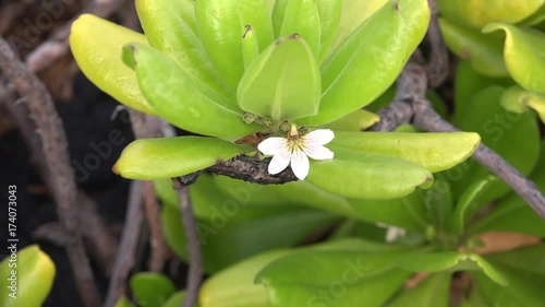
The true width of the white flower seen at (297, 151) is 2 cm.
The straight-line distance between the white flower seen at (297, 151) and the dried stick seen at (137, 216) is 13 cm.
